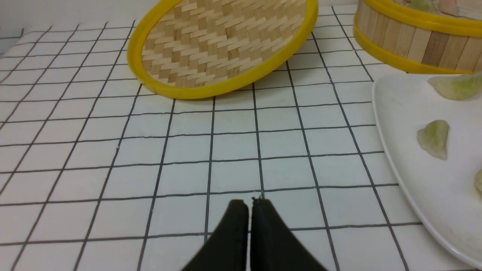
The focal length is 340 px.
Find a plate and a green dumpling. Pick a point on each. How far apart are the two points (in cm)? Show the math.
Plate: at (435, 181), depth ≈ 28.6 cm
Green dumpling: at (457, 87), depth ≈ 35.4 cm
Offset in the image plane ≈ 10.8 cm
Depth offset = 35.4 − 28.6 = 6.8 cm
Distance = √(offset in the image plane² + depth offset²) = √(10.8² + 6.8²) = 12.8 cm
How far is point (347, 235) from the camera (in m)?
0.260
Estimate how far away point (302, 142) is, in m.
0.338
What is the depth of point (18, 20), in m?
0.571
